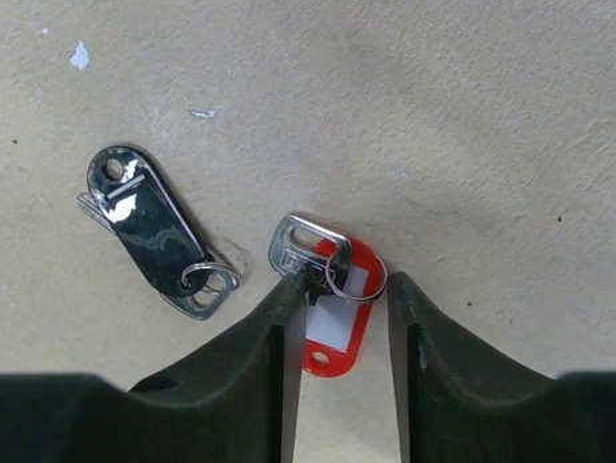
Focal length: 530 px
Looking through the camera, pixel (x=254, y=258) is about 6.2 inches away.
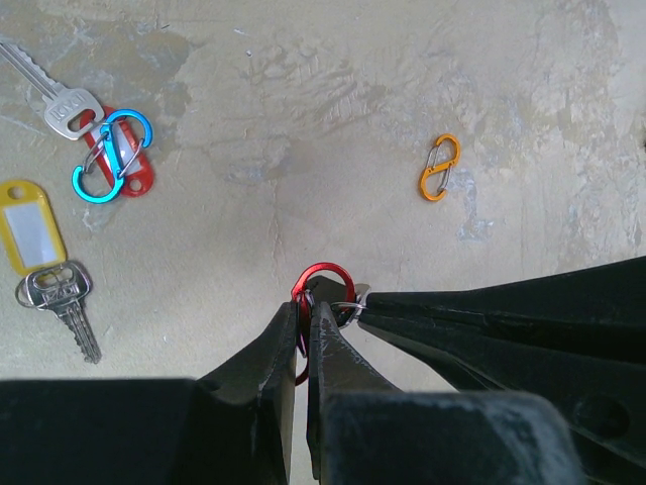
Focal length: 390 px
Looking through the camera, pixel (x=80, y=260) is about 7.8 inches away.
